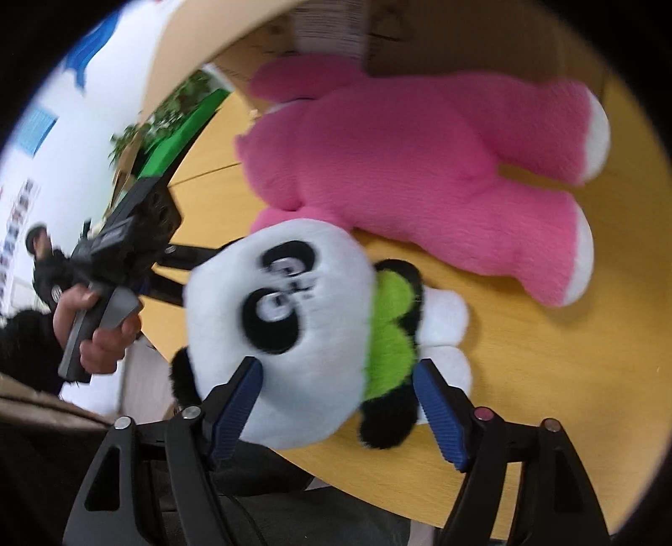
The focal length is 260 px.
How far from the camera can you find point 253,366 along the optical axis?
0.110m

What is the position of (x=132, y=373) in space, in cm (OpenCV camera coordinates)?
(-192.4, 90.9, 172.9)

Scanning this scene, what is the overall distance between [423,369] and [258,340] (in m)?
0.086

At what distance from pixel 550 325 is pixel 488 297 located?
0.207 ft

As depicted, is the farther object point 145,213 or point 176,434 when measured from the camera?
point 145,213

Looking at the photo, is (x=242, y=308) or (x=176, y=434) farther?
(x=242, y=308)

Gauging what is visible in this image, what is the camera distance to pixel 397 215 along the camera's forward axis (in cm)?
19.3

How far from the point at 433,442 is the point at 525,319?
0.125 metres

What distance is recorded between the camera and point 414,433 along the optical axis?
17.5cm

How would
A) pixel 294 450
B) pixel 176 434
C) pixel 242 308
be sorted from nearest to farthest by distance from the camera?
pixel 176 434, pixel 242 308, pixel 294 450

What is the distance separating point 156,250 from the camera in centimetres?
19.4

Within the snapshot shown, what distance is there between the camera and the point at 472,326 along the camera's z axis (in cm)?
18.8

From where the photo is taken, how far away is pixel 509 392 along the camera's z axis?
15.3 cm

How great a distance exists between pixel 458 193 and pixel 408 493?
0.792ft

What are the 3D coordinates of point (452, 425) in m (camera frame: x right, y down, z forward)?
(0.039, 0.050, 0.069)

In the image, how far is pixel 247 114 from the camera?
0.581 metres

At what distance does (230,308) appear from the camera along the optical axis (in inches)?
5.32
